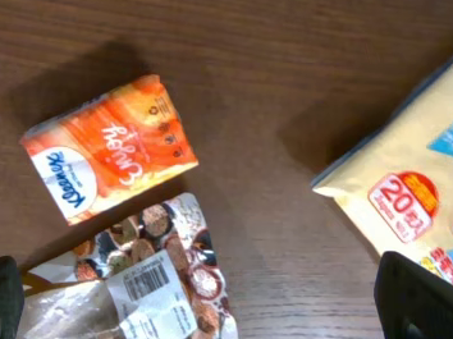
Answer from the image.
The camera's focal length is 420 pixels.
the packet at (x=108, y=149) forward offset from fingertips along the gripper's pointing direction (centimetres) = 11.1
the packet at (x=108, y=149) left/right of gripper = left
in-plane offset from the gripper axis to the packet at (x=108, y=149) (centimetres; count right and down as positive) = [-4.6, 2.7]
